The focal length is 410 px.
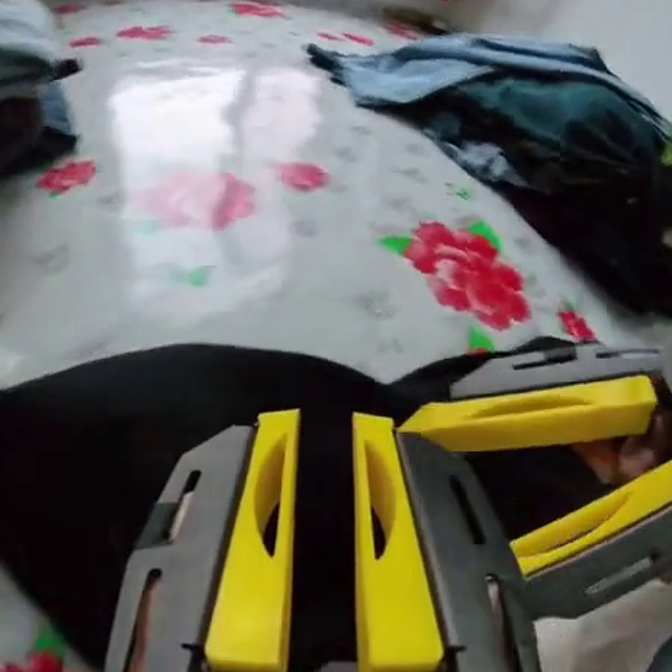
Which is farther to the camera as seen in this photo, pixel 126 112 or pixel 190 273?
pixel 126 112

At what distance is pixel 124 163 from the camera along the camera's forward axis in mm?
534

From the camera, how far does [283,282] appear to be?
1.548 ft

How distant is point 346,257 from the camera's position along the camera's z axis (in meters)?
0.531

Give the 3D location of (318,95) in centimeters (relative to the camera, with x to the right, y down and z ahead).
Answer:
(-3.8, -54.7, 85.4)

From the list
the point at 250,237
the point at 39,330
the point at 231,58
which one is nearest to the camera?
the point at 39,330

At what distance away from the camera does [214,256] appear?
1.529 ft

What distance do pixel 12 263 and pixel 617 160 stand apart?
0.969 metres

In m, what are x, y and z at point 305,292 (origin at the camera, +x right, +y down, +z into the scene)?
(-0.035, -0.051, 0.472)

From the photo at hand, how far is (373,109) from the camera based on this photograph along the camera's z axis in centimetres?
88.7

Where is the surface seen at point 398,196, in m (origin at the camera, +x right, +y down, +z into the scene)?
(0.102, -0.234, 0.665)

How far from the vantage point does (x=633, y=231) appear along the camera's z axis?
70.0 cm

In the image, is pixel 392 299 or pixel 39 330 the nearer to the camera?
pixel 39 330

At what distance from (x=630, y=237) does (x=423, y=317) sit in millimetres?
561

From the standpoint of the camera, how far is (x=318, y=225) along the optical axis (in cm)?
55.4

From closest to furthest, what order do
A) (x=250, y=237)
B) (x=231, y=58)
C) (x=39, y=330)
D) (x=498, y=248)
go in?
(x=39, y=330) → (x=250, y=237) → (x=498, y=248) → (x=231, y=58)

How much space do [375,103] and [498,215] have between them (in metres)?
0.402

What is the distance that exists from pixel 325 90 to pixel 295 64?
0.175 metres

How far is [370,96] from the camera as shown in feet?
2.921

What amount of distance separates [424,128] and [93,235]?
758mm

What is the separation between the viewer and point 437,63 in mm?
910

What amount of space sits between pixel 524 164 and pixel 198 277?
0.696 metres

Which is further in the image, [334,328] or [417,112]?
[417,112]
